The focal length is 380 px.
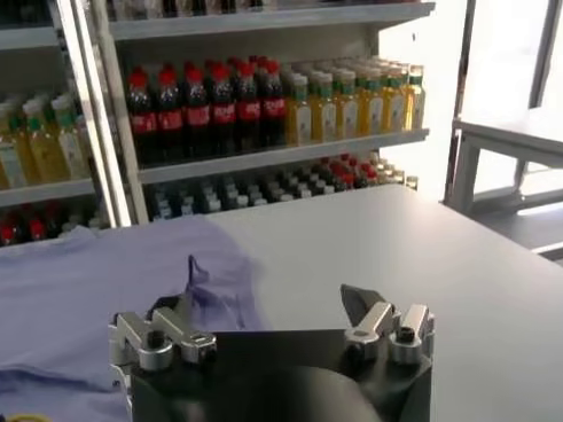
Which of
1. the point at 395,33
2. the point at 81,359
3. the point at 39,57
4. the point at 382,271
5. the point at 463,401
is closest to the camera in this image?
the point at 463,401

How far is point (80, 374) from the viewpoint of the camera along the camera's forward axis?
0.273 m

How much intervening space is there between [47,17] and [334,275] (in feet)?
3.082

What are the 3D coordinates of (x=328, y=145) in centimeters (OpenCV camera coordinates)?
(13.3, -18.9, 110.7)

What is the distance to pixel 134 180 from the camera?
988mm

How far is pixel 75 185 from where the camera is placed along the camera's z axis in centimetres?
93.9

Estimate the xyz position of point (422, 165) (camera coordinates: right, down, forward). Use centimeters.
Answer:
(69.4, -22.3, 192.5)

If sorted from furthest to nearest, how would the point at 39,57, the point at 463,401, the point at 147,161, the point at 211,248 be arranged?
the point at 39,57 → the point at 147,161 → the point at 211,248 → the point at 463,401

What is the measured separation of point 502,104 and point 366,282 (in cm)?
205.2

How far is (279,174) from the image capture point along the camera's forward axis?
1.352m

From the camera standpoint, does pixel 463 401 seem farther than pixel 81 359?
No

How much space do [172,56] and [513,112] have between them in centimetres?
102.2

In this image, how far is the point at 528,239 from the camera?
2010 mm

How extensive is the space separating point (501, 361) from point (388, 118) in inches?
38.54

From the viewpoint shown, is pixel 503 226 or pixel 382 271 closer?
pixel 382 271

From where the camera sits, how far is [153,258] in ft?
1.393

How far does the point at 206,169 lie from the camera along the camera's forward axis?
103.4 centimetres

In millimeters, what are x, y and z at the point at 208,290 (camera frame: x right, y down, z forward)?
(-70, 76, 357)

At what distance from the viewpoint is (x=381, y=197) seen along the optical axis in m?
0.559

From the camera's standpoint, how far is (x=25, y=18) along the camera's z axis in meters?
0.853

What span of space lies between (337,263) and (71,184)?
0.806 m
